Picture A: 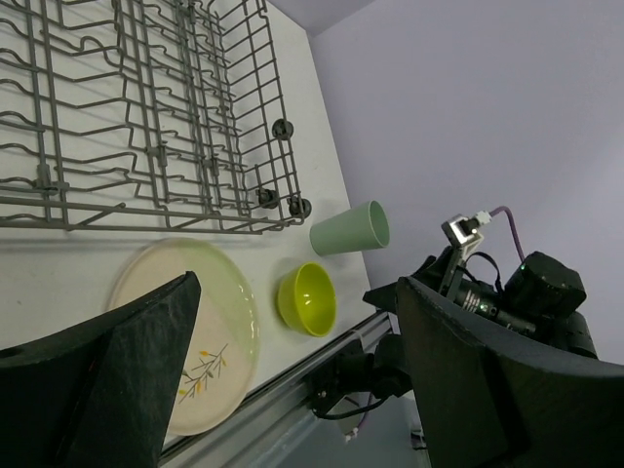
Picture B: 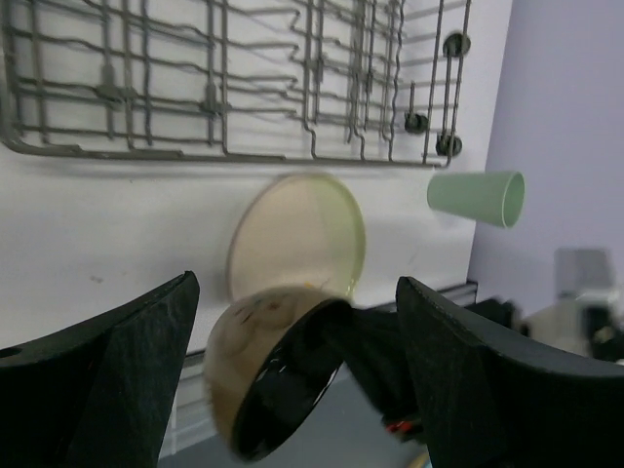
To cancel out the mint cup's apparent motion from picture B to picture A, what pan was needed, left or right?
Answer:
left
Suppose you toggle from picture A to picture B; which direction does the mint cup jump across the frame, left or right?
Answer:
right
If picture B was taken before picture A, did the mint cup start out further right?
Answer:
yes
